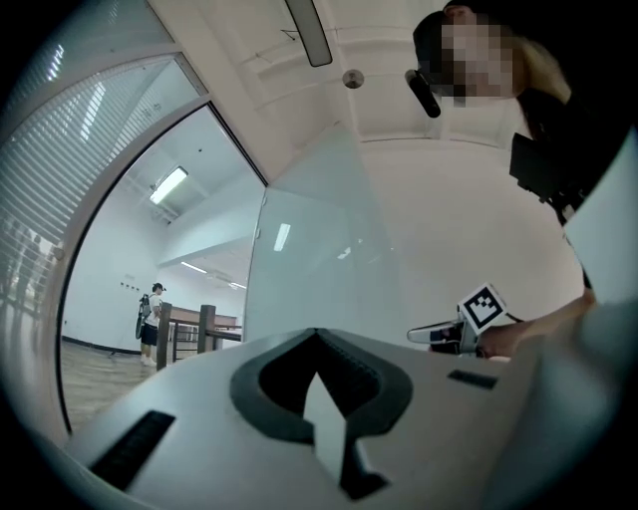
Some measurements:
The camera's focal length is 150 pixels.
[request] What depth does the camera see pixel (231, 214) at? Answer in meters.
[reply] Pixel (231, 214) has a depth from the camera of 2.1 meters.
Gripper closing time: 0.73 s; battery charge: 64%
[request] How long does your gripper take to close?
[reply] My gripper takes 0.73 s to close.
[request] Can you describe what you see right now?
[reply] A fisheye view looks up past a gripper in a white-walled room with glass panels, with a person leaning in at the upper right and another person standing in a room beyond the doorway.
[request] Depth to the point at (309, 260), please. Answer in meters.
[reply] In this image, the depth of the point at (309, 260) is roughly 0.8 meters.
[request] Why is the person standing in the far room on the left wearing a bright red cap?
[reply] Their cap is dark, not red.
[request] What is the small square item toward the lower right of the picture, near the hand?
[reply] It is a white tag with a black-and-white square marker pattern on it.
